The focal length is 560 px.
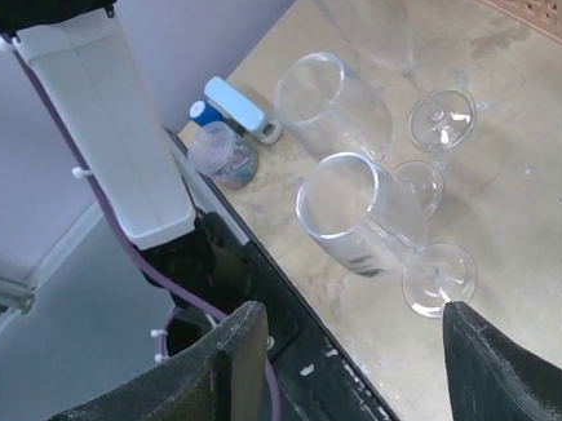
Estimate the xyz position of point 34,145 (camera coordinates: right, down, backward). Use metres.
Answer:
(-0.296, -0.077, -0.736)

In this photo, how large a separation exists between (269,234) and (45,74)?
0.308 metres

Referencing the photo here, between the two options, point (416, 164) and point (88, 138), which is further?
point (416, 164)

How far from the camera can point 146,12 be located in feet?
2.307

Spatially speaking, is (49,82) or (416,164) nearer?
(49,82)

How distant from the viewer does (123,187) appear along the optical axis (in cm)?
42.1

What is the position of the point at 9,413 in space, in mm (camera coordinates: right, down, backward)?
(-340, 258, -740)

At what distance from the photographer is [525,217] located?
1.466 ft

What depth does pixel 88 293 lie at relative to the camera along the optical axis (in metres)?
0.742

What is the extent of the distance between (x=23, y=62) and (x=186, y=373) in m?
0.291

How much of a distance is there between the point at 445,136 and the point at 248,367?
0.446 metres

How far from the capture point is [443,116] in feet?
1.751

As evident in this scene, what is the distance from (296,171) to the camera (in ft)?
2.034

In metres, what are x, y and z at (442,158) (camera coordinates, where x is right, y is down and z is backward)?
(0.152, -0.049, -0.517)

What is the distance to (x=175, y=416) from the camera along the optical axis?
0.078m

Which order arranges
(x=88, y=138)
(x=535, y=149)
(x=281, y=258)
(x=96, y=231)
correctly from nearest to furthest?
(x=88, y=138) → (x=535, y=149) → (x=281, y=258) → (x=96, y=231)

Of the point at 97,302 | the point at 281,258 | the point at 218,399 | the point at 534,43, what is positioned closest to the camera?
the point at 218,399

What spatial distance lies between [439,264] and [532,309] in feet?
0.297

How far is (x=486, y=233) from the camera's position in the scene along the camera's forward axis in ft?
1.514

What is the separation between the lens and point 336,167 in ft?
1.173

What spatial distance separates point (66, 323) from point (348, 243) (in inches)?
20.80

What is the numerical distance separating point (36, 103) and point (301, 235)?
1.181 feet

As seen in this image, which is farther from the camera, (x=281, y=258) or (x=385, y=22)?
(x=281, y=258)
